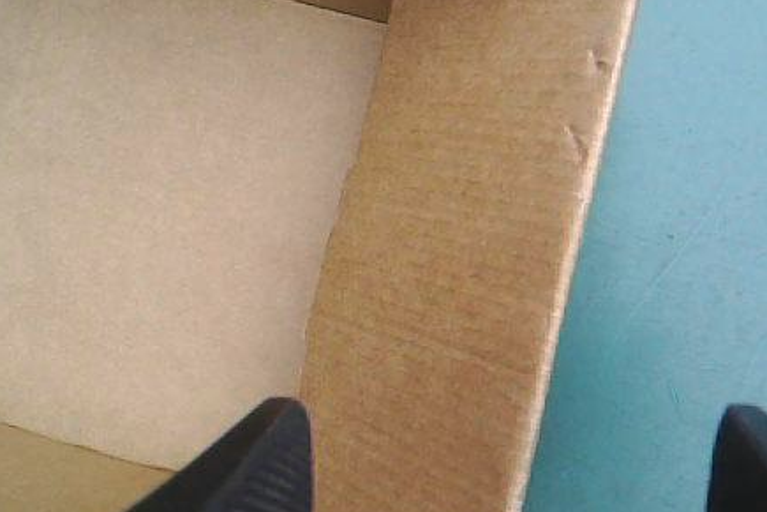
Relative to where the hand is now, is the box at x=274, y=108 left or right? left
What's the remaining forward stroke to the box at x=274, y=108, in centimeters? 21.1 cm
